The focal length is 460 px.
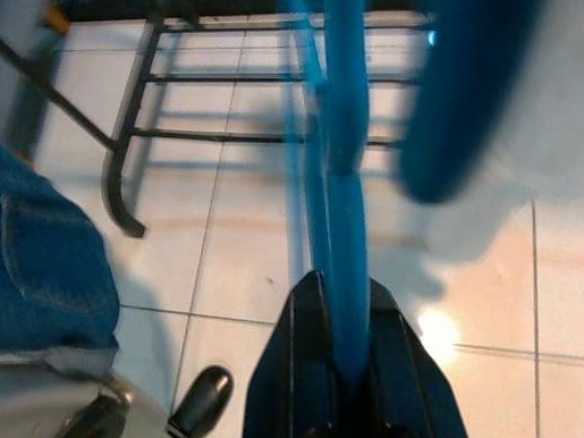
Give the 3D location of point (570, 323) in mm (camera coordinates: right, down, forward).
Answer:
(424, 159, 689)

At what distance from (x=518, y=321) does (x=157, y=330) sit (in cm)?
59.2

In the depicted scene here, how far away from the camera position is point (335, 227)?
7.3cm

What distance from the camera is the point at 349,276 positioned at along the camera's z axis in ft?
0.236

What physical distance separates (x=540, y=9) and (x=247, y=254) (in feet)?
2.340

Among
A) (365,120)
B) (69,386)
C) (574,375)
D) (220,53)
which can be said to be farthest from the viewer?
(220,53)

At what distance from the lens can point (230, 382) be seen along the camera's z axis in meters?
0.747

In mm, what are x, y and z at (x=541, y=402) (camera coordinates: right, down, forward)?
(364, 267, 660)

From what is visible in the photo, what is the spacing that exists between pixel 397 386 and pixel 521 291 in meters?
0.738

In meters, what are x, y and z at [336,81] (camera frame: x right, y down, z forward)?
(0.007, -0.021, 0.070)

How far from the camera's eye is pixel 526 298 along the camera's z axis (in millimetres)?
710

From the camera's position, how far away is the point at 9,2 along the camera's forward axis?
824 mm

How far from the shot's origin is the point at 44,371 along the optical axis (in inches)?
12.95

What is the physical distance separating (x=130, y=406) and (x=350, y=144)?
0.429m

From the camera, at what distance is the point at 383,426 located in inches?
2.49

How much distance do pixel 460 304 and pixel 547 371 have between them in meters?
0.153

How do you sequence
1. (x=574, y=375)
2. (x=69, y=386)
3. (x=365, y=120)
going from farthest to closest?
(x=574, y=375) > (x=69, y=386) > (x=365, y=120)

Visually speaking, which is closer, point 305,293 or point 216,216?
point 305,293

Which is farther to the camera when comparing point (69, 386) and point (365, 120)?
point (69, 386)

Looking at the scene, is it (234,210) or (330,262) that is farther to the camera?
(234,210)

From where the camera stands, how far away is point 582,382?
66.2 cm

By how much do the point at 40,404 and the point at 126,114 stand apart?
21.78 inches

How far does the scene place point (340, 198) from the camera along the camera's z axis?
0.074m
